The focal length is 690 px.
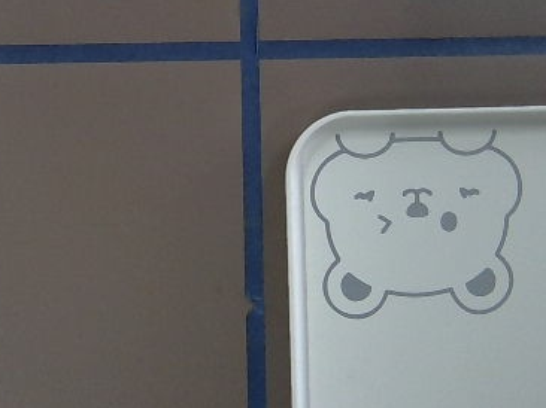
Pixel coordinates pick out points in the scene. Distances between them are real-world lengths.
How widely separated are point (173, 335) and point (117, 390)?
0.138 feet

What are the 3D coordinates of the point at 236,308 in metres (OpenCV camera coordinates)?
(-0.020, 0.056, 0.372)

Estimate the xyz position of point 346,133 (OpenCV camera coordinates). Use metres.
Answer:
(0.039, -0.038, 0.373)

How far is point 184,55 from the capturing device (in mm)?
361

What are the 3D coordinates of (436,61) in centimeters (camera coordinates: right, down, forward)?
(8.6, -7.6, 38.0)

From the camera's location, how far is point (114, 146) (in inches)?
14.09

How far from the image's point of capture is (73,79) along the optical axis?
35.3 cm

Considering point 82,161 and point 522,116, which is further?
point 522,116

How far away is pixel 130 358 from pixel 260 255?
8.8 centimetres

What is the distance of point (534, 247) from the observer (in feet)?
1.286

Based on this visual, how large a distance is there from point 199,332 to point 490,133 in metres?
0.188

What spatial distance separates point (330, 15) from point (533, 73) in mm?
114

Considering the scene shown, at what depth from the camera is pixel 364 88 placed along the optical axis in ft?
1.232

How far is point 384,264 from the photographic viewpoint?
38.0cm

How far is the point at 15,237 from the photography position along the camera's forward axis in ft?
1.158

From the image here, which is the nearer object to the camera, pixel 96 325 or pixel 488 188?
pixel 96 325

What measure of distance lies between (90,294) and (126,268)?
23 millimetres

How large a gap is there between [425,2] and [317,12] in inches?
2.30

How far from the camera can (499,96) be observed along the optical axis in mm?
386

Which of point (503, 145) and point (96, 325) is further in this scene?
point (503, 145)

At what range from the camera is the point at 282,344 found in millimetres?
376
